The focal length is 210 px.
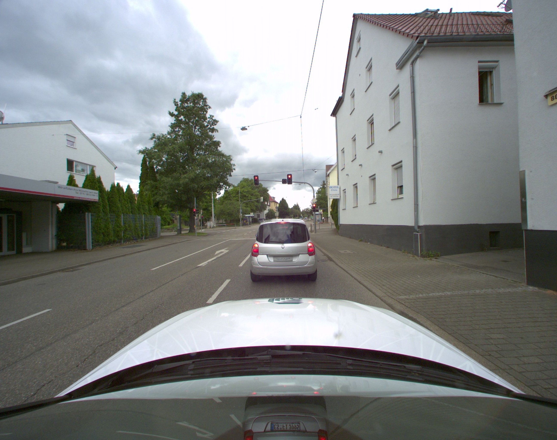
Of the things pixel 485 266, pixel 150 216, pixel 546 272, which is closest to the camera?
pixel 546 272

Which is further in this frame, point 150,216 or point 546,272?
point 150,216

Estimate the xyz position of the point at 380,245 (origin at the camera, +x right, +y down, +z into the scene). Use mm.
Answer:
(4668, 1248, 9890)

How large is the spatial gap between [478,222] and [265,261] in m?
7.36

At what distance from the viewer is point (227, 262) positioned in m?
7.64

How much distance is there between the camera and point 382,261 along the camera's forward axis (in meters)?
6.75

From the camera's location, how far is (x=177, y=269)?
6.81 m

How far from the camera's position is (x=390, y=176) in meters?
8.93

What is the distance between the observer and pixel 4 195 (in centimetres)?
919

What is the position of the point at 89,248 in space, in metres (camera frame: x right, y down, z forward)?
(-11.19, 1.67, 12.07)

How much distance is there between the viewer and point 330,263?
277 inches

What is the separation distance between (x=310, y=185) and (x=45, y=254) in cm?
1931

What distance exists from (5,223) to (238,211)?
3914cm

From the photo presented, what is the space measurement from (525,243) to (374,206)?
6611mm

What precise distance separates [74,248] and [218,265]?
11.0 meters

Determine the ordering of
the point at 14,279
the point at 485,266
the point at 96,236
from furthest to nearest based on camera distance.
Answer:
the point at 96,236
the point at 14,279
the point at 485,266

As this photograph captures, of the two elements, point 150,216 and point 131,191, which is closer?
point 131,191

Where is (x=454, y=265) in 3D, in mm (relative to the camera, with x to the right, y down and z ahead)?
(4641, 1254, 5626)

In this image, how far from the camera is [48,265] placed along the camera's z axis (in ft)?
26.8

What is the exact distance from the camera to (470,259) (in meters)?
6.13

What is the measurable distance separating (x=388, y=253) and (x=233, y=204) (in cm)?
4715

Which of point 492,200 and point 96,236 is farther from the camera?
point 96,236

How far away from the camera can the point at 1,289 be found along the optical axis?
5.54m
